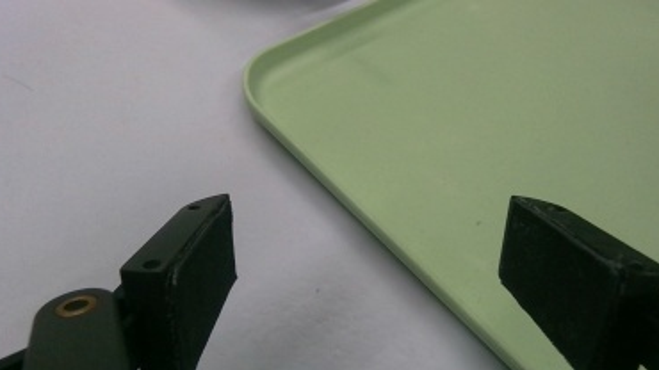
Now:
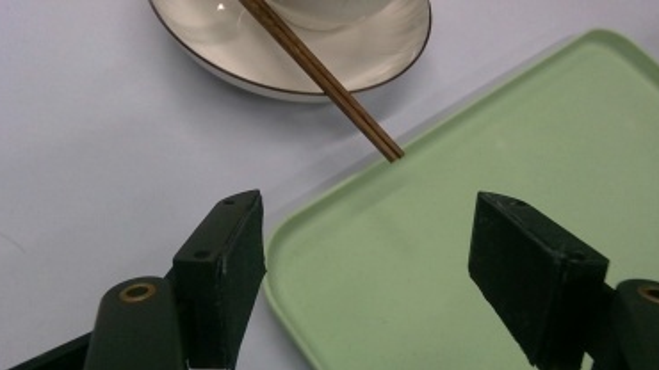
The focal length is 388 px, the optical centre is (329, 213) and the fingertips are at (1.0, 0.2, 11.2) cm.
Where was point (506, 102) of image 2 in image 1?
out of view
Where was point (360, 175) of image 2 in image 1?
[334, 20]
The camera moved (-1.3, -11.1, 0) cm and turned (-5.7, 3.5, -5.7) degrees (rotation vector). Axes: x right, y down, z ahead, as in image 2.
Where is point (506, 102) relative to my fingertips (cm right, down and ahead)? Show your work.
Match in image 1: out of view, so can't triangulate
Depth ≈ 28.2 cm
Right of the camera ≈ 13.0 cm
Down from the camera ≈ -8.2 cm
From the fingertips = (right, down, depth) - fingertips = (13.0, -8.2, 28.2) - (1.0, 0.2, 11.2) = (12.0, -8.4, 17.0) cm
Between the fingers? no
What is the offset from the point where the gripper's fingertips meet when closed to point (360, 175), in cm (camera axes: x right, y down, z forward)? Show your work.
Match in image 1: (334, 20)
Lens distortion: small
Corrected for the turn = (334, 20) rotated by (5.7, -3.5, 5.7) degrees = (332, -30)
Shift in y = -30 - 175 = -205 px
Pixels from centre = -30 - 213 = -243 px
Depth = (focal length · move down - pixels from centre · move ahead) / shift = (388 · (-11.1) - (-243) · 0) / (-205) = (-4306.8 - 0) / (-205) = -4306.8 / (-205) = 21.0 cm
Right of the camera = (x - centre x) · depth / focal length = (360 - 329) · 21.0 / 388 = 1.7 cm
Down from the camera = (y - centre y) · depth / focal length = (175 - 213) · 21.0 / 388 = -2.1 cm
From the fingertips = (right, down, depth) - fingertips = (1.7, -2.1, 21.0) - (1.0, 0.2, 11.2) = (0.7, -2.3, 9.8) cm
Between the fingers? no
